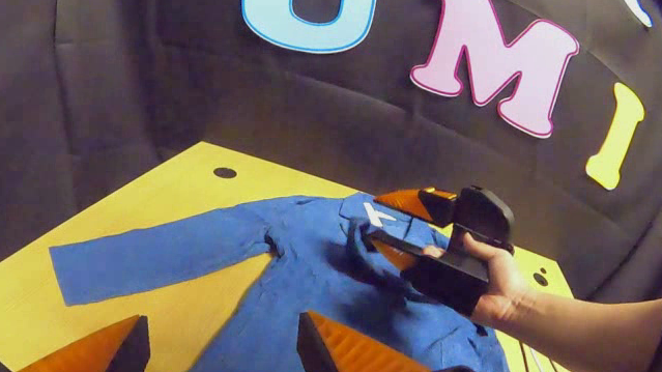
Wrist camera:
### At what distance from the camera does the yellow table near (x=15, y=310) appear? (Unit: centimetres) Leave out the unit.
24.2

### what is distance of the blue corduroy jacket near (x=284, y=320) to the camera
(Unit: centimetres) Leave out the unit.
37.3

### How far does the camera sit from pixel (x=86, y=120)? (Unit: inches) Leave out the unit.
25.0

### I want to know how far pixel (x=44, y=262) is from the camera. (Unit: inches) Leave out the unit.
12.8

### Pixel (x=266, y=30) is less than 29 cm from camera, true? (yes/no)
no

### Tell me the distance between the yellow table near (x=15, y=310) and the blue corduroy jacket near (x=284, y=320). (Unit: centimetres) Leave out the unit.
35.6

